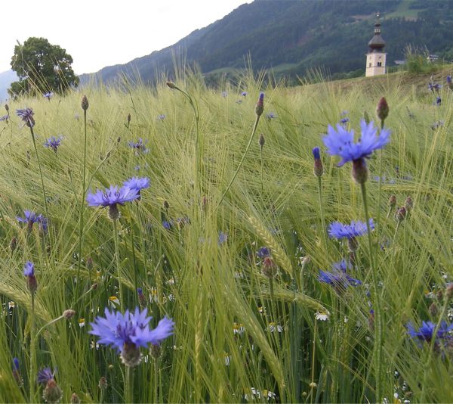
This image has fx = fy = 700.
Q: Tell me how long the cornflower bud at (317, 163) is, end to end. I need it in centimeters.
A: Roughly 2.5 centimetres
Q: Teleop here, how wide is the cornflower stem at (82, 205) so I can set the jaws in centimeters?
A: Roughly 0.3 centimetres
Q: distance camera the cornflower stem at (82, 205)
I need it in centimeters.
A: Roughly 60.3 centimetres
